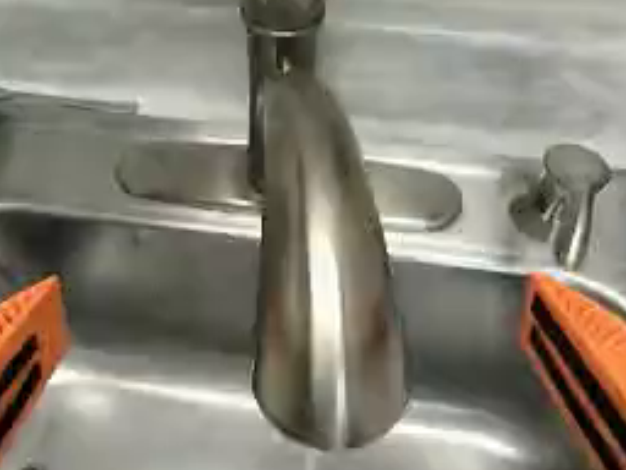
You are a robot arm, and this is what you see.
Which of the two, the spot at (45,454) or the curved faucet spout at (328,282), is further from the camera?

spot at (45,454)

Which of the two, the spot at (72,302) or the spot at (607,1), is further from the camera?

spot at (72,302)

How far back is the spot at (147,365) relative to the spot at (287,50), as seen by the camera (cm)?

24.8

